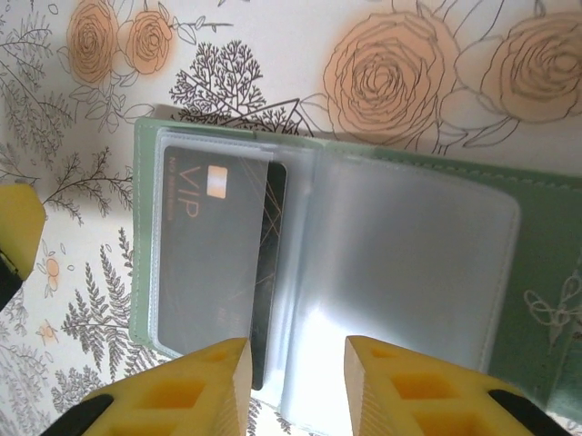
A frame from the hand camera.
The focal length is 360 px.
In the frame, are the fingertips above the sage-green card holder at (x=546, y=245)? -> no
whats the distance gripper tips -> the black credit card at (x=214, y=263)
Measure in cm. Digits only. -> 5.4
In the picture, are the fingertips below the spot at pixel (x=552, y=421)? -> no
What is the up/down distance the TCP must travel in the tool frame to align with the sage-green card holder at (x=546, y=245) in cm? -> 2.6 up
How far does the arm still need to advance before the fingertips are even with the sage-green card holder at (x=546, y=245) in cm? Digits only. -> 1.0
